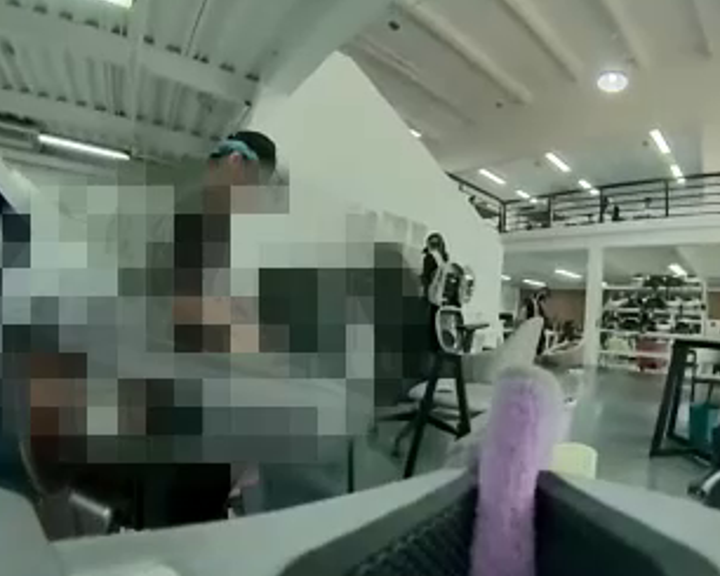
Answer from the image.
The depth of point [667, 48] is 370 cm.
From the viewpoint of this photo, point [441, 217] is 472 cm away.
The range from the camera to point [342, 149] is 375 cm.
In camera coordinates, point [389, 210] has a depth of 415 cm.
From where the picture was taken, point [382, 149] is about 410 cm away.
From the viewpoint of this photo, point [542, 252] is 653 cm away.
The distance from the camera to point [667, 175] is 467 cm.
